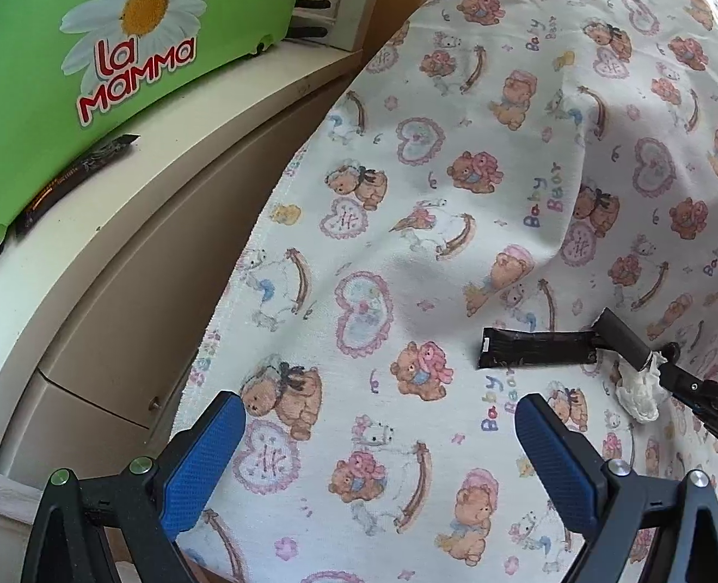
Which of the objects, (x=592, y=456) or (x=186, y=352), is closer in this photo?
(x=592, y=456)

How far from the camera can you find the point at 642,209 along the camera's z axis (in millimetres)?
143

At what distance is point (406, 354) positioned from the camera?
6.18 inches

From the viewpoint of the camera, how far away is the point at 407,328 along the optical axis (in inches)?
6.19

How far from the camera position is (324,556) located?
4.09 inches

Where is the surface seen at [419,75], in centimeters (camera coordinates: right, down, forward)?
(3.8, -14.5, 18.9)

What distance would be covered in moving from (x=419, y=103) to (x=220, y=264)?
223 millimetres

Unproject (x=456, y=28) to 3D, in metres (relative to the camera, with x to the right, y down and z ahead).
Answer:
(0.064, -0.184, 0.172)

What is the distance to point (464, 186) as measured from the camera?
187mm

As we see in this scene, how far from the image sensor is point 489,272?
0.153 metres

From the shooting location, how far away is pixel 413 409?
147mm

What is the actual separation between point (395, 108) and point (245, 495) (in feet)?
0.752

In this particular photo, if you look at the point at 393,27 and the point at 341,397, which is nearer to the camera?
the point at 341,397

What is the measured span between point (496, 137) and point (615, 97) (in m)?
0.083

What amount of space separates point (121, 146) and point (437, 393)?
0.234 metres

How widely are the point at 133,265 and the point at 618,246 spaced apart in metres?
0.310

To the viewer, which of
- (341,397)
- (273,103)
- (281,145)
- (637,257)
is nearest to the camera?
(341,397)

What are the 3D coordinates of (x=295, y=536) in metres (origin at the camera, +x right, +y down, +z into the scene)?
(-0.027, 0.097, 0.106)

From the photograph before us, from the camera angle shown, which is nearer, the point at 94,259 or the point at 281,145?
the point at 94,259

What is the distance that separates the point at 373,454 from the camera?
0.132 meters

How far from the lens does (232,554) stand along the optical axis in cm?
9.4

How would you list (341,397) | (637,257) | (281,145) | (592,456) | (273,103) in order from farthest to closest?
(281,145)
(273,103)
(637,257)
(341,397)
(592,456)

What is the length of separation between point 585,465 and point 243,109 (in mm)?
270
